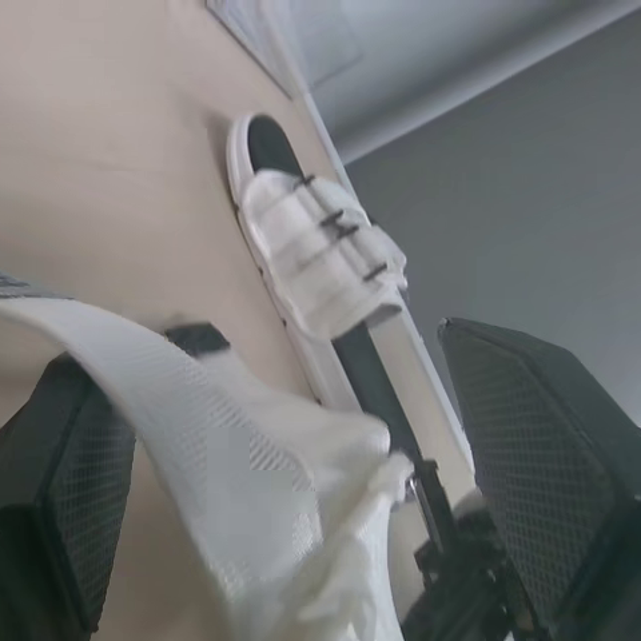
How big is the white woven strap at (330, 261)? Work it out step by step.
Actual size ≈ 10.7 cm
Endpoints: (267, 170), (370, 318)
Size in pixels = √((370 - 267)² + (318 - 170)²) = 180 px
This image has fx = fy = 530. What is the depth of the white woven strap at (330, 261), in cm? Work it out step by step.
Depth = focal length × actual size / size in pixels = 530 × 10.7 / 180 = 31.5 cm
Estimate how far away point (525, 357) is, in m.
0.075
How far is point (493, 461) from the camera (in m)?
0.082
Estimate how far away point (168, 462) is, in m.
0.076
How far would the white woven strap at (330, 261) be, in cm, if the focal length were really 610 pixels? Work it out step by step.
Depth = focal length × actual size / size in pixels = 610 × 10.7 / 180 = 36.3 cm
